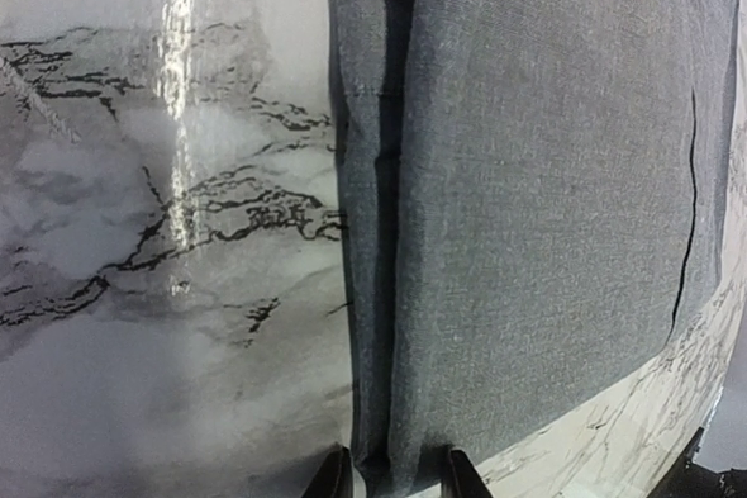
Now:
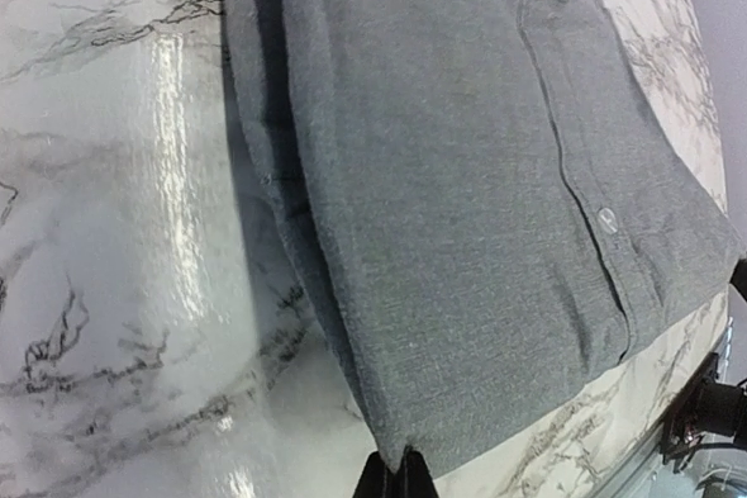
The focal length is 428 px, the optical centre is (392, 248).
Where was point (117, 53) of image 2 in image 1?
[50, 339]
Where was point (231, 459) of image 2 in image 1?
out of view
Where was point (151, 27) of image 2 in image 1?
[102, 281]
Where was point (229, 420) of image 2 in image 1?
out of view
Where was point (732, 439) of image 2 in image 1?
out of view
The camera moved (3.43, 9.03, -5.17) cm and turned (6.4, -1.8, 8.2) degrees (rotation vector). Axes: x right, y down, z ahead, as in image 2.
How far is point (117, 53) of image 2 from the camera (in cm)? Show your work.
Same point in image 1: (50, 339)
Lens distortion: too large to triangulate
Depth ≈ 10.6 cm
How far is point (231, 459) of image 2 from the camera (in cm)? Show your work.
Same point in image 1: out of view, so can't triangulate
Depth ≈ 12.9 cm
